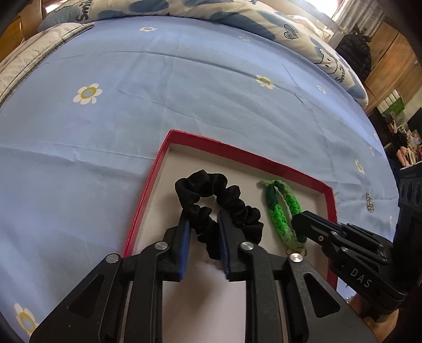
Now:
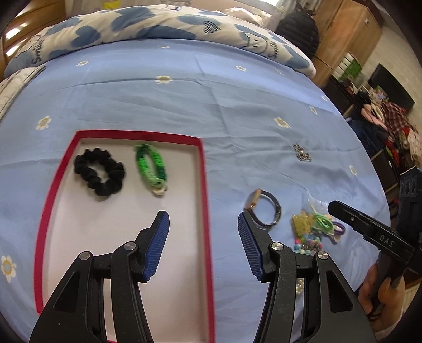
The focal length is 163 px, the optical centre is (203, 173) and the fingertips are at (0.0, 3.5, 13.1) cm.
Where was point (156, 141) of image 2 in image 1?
[287, 179]
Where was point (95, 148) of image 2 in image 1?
[215, 173]
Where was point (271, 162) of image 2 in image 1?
[356, 213]
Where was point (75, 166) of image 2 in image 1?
[180, 199]
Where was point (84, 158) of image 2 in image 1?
[195, 186]
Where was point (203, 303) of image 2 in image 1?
out of view
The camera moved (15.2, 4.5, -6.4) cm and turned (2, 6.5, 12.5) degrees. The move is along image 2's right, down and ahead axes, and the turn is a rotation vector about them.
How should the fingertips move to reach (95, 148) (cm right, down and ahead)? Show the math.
Match in image 1: (215, 173)
Lens distortion: too large to triangulate
Depth: about 20.4 cm
Right of the camera: about -16.2 cm
Down from the camera: about -3.8 cm
From the fingertips = (right, down, depth) - fingertips = (-16.2, -3.8, 20.4) - (0.0, 3.5, 13.1) = (-16.2, -7.3, 7.3) cm
Would closing now pinch that exact spot? no
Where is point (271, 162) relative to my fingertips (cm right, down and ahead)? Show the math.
Match in image 1: (356, 213)
Lens distortion: too large to triangulate
Depth: about 29.9 cm
Right of the camera: about 13.1 cm
Down from the camera: about -2.2 cm
From the fingertips = (right, down, depth) - fingertips = (13.1, -2.2, 29.9) - (0.0, 3.5, 13.1) = (13.1, -5.7, 16.8) cm
Would closing now pinch that exact spot? no
